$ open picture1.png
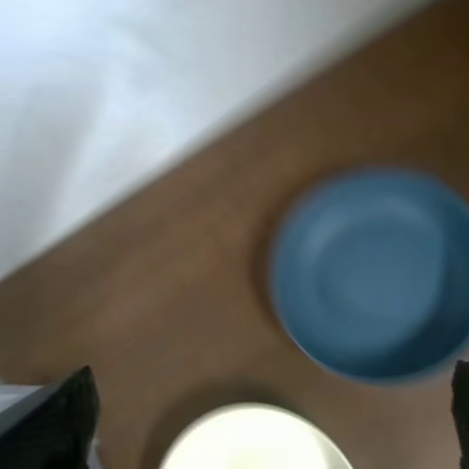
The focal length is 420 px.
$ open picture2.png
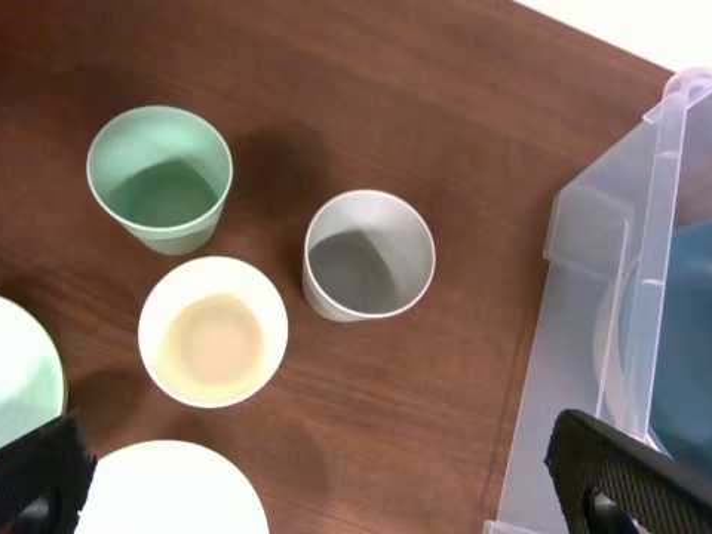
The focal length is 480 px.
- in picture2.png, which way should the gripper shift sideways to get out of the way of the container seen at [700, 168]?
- Left
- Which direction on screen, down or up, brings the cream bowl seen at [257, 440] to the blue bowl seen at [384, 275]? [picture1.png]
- Up
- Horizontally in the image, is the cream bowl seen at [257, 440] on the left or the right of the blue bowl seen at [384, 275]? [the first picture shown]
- Left
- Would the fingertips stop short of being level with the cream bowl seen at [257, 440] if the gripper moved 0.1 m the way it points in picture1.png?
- Yes
